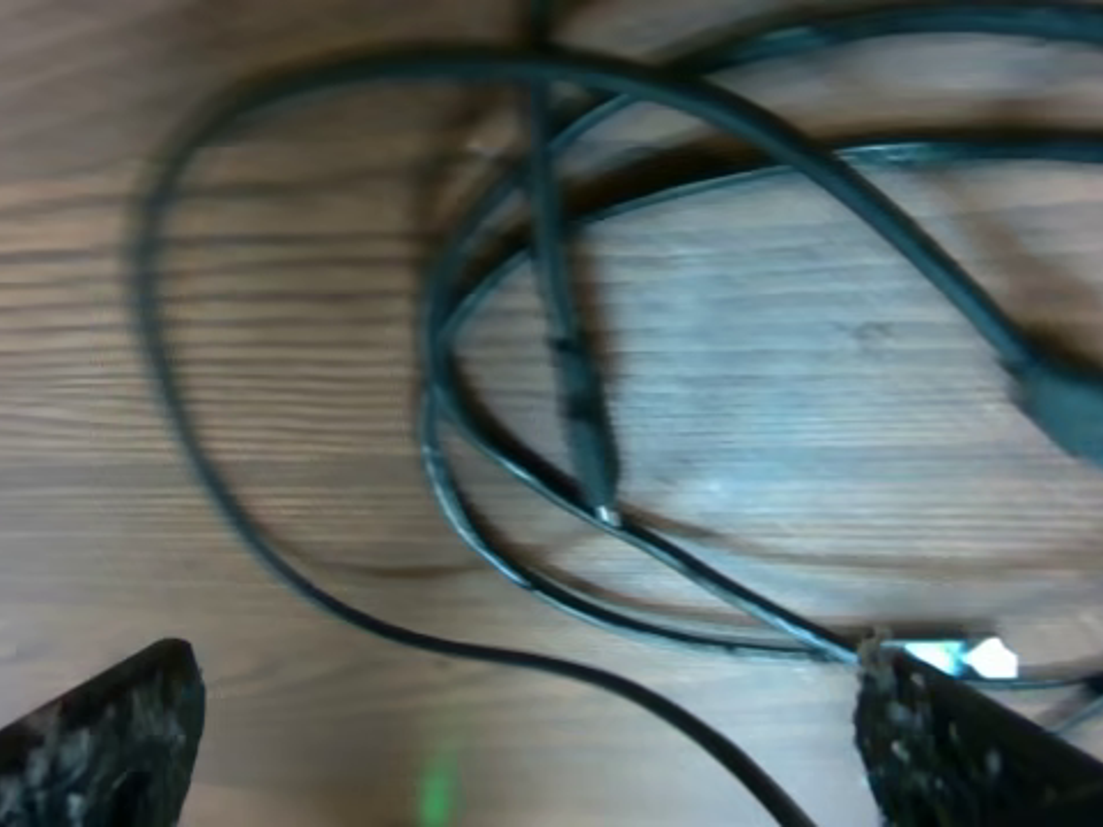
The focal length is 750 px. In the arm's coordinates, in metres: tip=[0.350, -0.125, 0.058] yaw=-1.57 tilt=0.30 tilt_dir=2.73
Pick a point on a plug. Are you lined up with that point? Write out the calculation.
Plug: at (1090, 412)
Spot straight below the gripper: (570, 373)
Error right in the image ≈ 0.092 m
Error up in the image ≈ 0.003 m
Image right, in the arm's axes = (cos(yaw), sin(yaw)) = (cos(-1.57), sin(-1.57)) = (0.001, -1.000)
Image up, in the arm's axes = (-sin(yaw), cos(yaw)) = (1.000, 0.001)
Move = error right × image right + error up × image up = 0.092 × (0.001, -1.000) + 0.003 × (1.000, 0.001) = (0.003, -0.092) m
Target = tip + move = (0.350, -0.125) + (0.003, -0.092) = (0.353, -0.217) m
Distance to move = √(0.003² + (-0.092)²) = 0.092 m
Lined up (within 0.02 m)? 0.092 ≥ 0.02, so no
